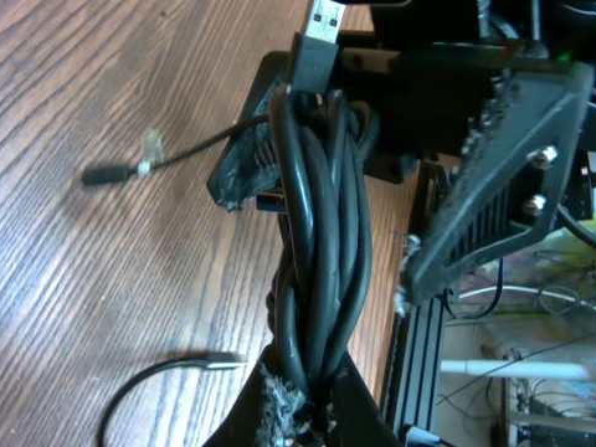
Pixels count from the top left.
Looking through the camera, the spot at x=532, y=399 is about 244.0 centimetres away.
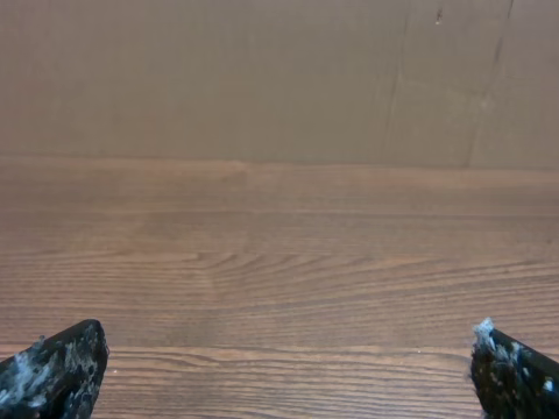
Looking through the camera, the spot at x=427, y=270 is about 38.2 centimetres away.
